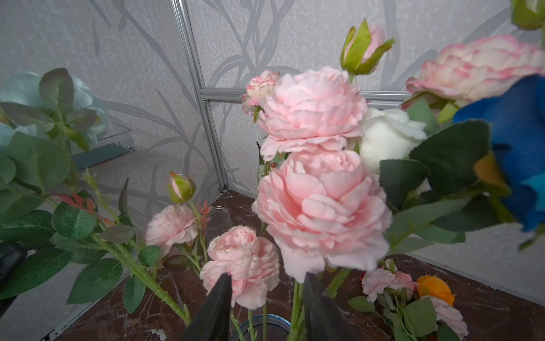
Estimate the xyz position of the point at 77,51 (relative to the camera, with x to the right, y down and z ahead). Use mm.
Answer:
(-444, -268, 454)

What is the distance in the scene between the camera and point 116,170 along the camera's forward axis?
0.572 metres

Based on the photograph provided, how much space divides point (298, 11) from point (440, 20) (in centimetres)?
27.2

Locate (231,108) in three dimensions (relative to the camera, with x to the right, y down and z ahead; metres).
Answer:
(-0.124, -0.215, 0.693)

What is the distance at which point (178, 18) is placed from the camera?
60.5cm

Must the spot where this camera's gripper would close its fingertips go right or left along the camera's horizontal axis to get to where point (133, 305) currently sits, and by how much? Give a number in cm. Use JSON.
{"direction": "left", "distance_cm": 12.2}

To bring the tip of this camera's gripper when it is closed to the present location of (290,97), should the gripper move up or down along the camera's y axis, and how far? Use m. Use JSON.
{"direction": "up", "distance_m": 0.093}

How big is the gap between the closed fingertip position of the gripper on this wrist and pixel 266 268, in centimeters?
9.8

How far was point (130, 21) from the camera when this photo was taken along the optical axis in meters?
0.523

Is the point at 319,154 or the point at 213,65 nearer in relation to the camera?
the point at 319,154

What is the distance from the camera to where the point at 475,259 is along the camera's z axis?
465 mm

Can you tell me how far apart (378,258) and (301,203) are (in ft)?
0.159

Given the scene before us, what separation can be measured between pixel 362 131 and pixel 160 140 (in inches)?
26.97

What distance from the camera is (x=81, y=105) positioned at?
195 mm

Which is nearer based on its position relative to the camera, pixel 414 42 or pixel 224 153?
pixel 414 42

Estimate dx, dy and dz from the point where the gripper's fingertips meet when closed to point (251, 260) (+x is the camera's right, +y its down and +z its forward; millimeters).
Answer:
(-11, 26, 82)

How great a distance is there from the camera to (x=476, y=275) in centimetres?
47.5

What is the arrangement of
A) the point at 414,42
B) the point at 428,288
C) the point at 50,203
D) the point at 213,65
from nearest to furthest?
the point at 50,203 → the point at 414,42 → the point at 428,288 → the point at 213,65

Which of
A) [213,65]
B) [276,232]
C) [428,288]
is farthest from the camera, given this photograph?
[213,65]

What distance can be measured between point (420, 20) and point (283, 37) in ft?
0.926

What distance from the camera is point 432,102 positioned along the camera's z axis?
0.448 feet

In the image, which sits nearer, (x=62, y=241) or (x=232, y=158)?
(x=62, y=241)

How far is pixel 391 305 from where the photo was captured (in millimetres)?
379

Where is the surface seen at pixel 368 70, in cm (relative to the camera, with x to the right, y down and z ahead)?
(8.3, -7.7, 15.5)

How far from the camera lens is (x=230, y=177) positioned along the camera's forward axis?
35.06 inches

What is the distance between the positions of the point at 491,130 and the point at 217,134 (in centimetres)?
78.7

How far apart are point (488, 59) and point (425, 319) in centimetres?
42.1
